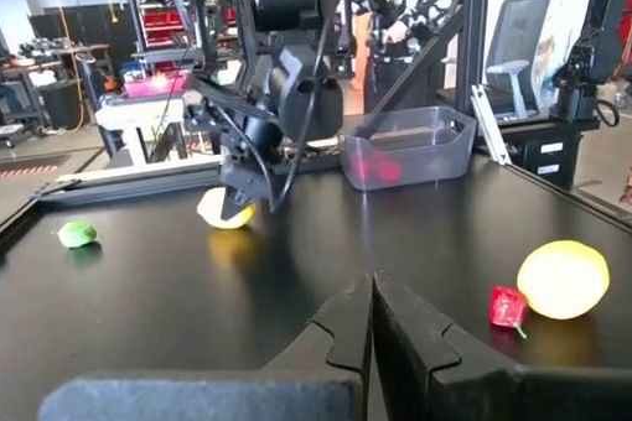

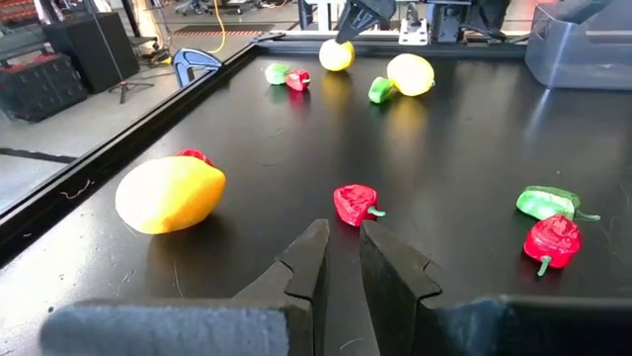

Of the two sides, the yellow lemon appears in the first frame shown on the right.
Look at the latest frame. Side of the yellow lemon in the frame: left.
